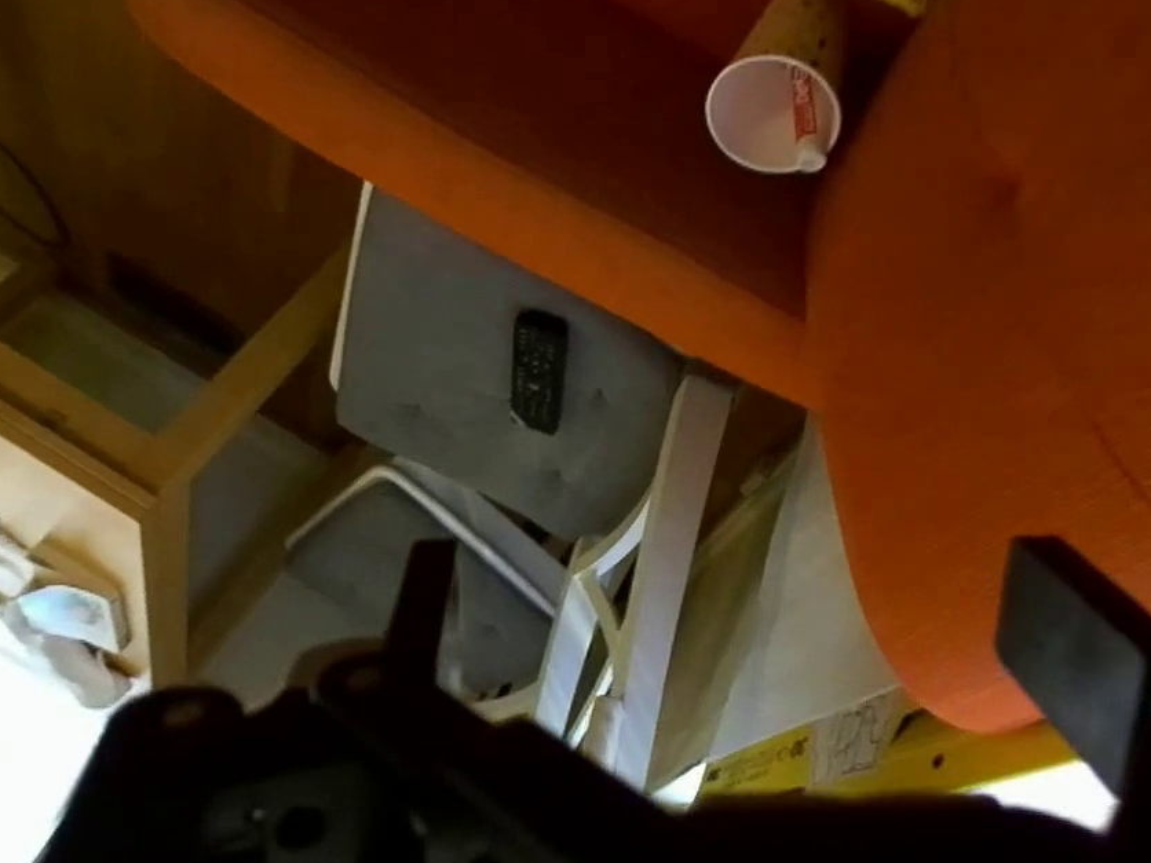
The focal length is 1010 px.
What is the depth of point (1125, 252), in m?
0.419
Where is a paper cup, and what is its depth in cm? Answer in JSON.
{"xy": [770, 97], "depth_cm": 67.4}
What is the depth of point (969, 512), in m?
0.495
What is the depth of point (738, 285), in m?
0.694
